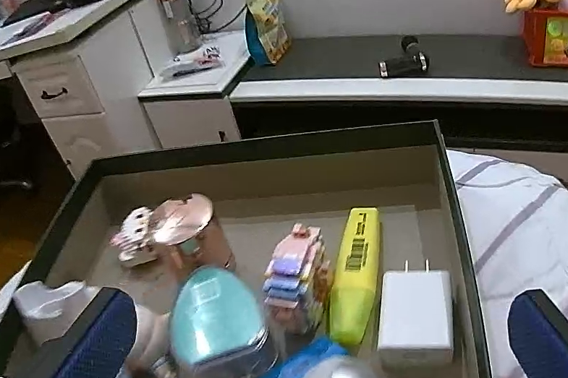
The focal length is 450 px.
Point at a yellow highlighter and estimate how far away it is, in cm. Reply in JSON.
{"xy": [357, 275], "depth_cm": 25.6}
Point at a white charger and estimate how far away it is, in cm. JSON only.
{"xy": [415, 316], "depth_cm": 22.2}
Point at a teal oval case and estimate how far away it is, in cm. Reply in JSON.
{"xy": [212, 322], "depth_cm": 22.3}
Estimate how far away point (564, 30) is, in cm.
96.6
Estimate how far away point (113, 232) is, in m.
0.347
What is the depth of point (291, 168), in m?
0.328
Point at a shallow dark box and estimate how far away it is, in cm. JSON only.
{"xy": [462, 250], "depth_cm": 22.0}
